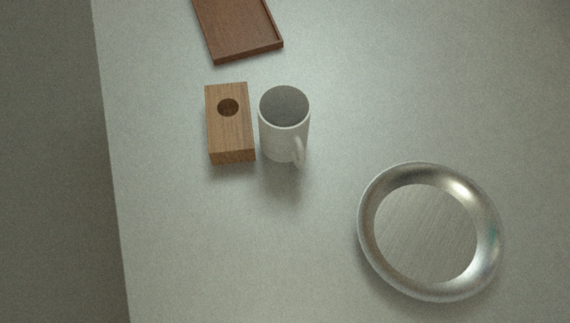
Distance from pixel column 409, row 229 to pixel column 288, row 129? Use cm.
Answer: 23 centimetres
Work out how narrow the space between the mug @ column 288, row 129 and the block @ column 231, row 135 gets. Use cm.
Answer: 1 centimetre
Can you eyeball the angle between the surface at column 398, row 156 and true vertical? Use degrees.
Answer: 90 deg
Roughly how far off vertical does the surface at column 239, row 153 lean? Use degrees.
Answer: 1 deg
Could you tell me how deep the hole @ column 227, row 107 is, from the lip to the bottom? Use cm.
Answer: 3 centimetres
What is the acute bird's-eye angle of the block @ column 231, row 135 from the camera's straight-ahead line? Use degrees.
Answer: 9 deg
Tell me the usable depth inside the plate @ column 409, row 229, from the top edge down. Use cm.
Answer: 2 centimetres
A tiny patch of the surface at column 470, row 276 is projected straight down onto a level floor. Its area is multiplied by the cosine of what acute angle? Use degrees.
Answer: 29 deg
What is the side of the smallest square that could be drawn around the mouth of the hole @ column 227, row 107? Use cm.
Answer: 3 centimetres
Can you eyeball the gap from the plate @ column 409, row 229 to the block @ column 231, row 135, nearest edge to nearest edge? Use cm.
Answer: 17 centimetres
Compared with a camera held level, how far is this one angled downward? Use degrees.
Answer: 63 deg
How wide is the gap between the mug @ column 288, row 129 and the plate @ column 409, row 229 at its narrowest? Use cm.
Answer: 9 centimetres
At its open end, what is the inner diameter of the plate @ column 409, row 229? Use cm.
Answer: 20 centimetres
